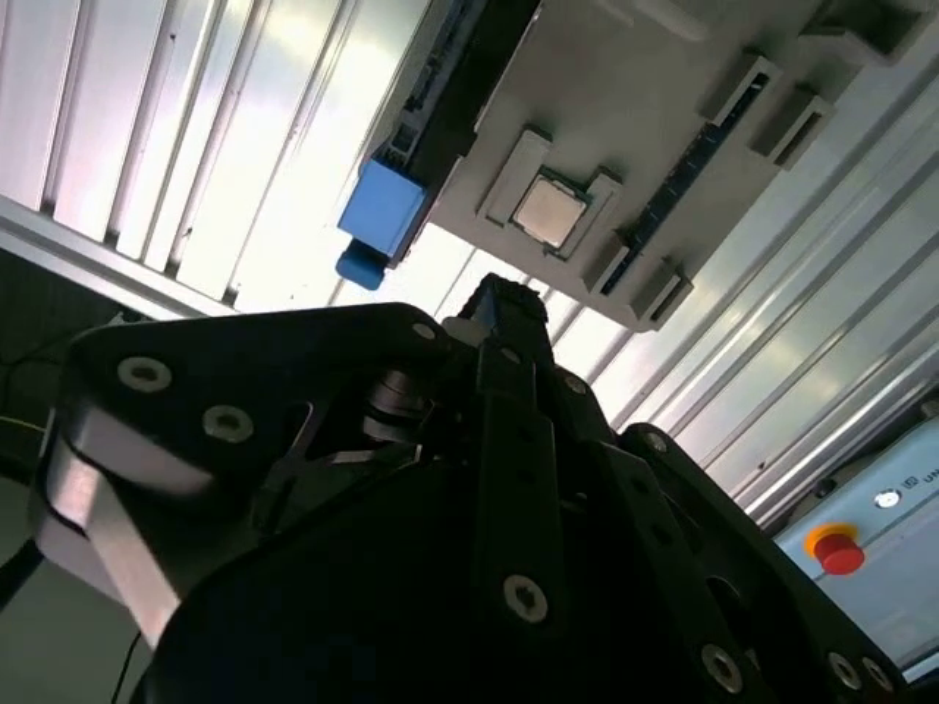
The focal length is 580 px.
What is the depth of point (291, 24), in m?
0.305
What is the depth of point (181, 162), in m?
0.344
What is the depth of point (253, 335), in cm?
9.0
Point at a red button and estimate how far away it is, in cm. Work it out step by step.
Pixel: (839, 556)
Endpoints: (824, 569), (853, 540)
Size in pixels = √((853 - 824)² + (569 - 540)²) = 41 px
True size ≈ 2.9 cm
Distance = focal length · true size / size in pixels = 580 · 2.9 / 41 = 41.0 cm
